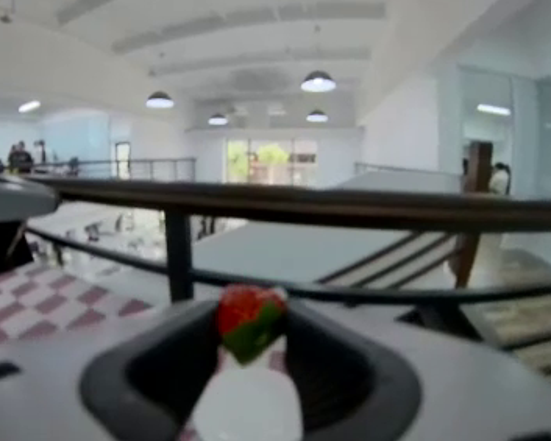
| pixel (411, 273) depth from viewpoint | 6.7 ft |
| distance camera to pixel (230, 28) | 11.6 ft |
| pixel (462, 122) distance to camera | 8.2 ft |
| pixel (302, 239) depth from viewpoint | 7.0 ft |
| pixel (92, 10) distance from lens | 7.6 ft |
